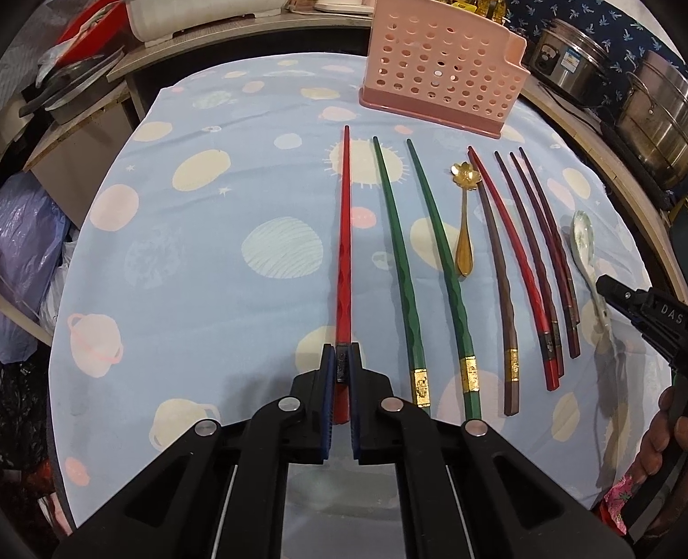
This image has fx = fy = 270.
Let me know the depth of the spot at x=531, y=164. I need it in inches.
That's 10.0 in.
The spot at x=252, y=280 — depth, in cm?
The depth is 14.8 cm.
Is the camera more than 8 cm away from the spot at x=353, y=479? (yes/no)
yes
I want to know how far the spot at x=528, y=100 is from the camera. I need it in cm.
That's 38.9 cm.
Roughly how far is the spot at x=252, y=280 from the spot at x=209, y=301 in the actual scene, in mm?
I'd say 28 mm.
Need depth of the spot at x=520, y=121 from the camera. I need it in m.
Around 0.322 m.
